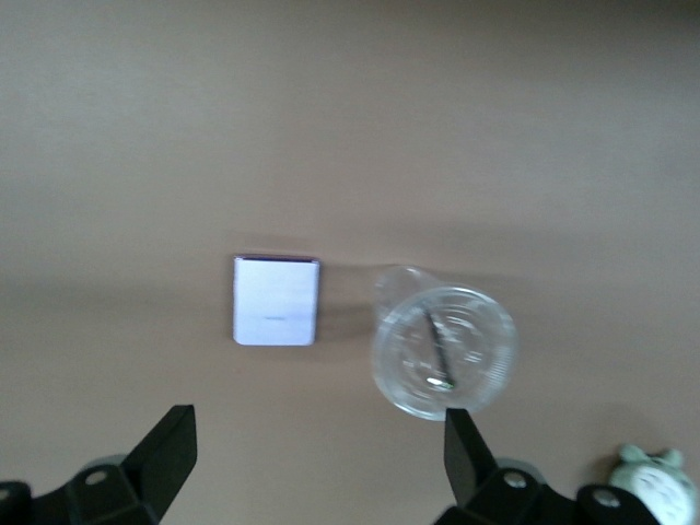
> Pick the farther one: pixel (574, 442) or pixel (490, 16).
pixel (574, 442)
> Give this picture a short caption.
Tabletop items near gripper fingers
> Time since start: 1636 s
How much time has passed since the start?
1636 seconds have passed since the start.
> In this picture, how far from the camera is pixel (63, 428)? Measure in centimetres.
41.9
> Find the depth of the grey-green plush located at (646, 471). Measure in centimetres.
47.1
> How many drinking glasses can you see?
Just one
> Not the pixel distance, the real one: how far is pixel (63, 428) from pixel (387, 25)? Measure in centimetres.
49.4
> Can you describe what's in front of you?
A pale, rounded-corner square object and a clear glass with a dark, thin item in it rest on a beige surface, with a grey-green toy at the lower right and your black gripper fingers along the bottom edge.
